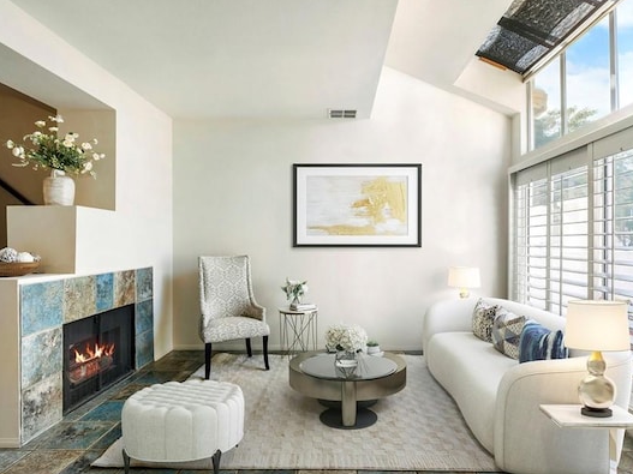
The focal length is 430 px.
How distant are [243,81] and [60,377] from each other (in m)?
2.91

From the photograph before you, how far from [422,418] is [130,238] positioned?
10.5 ft

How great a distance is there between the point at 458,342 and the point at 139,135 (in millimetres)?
3824

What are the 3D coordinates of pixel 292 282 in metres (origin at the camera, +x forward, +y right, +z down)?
(5.05, -0.27, 0.53)

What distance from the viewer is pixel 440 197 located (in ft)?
17.2

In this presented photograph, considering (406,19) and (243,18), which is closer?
(243,18)

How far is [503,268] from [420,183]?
1.46m

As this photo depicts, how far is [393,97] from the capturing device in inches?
208

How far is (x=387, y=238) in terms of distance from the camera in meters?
5.24

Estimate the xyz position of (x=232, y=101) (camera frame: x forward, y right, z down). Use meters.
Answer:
(4.72, -0.90, -1.46)

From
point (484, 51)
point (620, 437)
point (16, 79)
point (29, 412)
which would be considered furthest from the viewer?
point (484, 51)

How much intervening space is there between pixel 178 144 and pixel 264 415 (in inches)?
140

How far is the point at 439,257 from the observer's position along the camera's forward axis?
523 cm

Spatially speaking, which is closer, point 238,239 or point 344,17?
point 344,17

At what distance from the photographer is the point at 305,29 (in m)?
3.18

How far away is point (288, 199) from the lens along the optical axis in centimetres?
533

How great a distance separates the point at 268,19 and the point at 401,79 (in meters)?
2.64

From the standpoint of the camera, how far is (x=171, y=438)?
2423mm

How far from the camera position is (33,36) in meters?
3.16

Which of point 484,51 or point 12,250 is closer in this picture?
point 12,250

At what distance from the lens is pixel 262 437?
2.92 metres

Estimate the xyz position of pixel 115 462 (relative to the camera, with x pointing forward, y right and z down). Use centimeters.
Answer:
(262, -119, 135)

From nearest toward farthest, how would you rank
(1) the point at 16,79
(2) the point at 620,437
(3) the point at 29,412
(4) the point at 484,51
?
(2) the point at 620,437, (3) the point at 29,412, (1) the point at 16,79, (4) the point at 484,51
